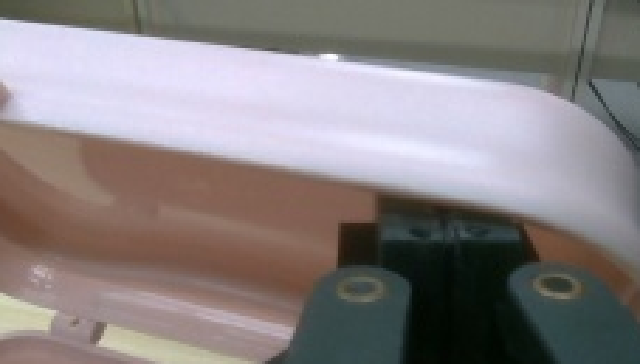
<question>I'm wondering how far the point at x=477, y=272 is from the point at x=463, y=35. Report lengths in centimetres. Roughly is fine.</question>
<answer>The real-world distance between the point at x=463, y=35 and the point at x=477, y=272 is approximately 154 centimetres.</answer>
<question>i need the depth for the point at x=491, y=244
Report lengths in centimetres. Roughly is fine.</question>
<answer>The point at x=491, y=244 sits 8 centimetres from the camera.</answer>
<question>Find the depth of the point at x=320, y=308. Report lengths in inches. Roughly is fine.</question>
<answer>The point at x=320, y=308 has a depth from the camera of 3 inches.</answer>
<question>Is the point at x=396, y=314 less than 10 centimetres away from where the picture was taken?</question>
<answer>Yes.</answer>
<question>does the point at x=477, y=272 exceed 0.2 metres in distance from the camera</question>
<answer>No.</answer>
